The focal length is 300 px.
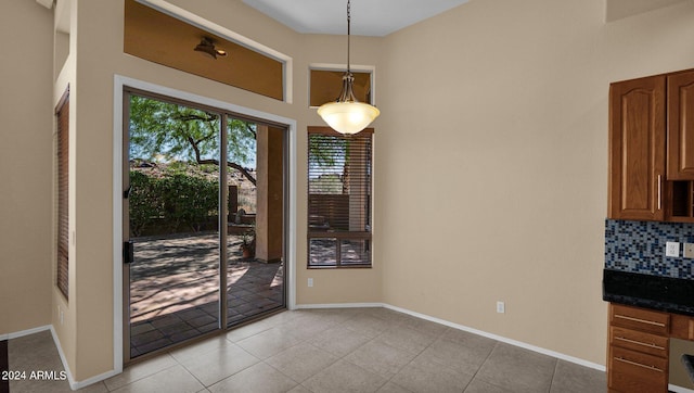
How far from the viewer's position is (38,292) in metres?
3.27

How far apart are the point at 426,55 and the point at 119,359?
444cm

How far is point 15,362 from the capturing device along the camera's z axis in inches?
107

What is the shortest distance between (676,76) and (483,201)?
5.60 feet

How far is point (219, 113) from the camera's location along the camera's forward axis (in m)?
3.32

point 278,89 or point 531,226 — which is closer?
point 531,226

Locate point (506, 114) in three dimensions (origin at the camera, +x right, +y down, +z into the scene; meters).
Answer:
(1.68, -0.86, 3.19)

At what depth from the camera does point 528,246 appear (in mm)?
3064

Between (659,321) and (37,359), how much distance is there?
5.03 meters

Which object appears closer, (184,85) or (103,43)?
(103,43)

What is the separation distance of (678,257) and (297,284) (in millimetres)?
3742

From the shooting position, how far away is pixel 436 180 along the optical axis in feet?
12.1

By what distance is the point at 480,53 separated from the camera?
3365 mm

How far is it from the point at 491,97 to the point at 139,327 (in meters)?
4.43

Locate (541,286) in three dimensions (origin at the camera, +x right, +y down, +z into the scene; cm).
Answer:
(192, 88, 299)

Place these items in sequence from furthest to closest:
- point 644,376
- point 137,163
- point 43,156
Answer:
point 43,156, point 137,163, point 644,376

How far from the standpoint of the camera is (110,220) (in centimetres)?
253

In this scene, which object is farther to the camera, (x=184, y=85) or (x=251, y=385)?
(x=184, y=85)

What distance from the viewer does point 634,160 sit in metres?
2.31

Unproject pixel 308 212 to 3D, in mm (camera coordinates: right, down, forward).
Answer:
(-520, 212, 4102)

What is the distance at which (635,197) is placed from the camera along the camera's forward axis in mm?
2314

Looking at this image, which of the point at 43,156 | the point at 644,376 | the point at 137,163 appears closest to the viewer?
the point at 644,376

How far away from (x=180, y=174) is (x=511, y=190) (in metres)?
3.40
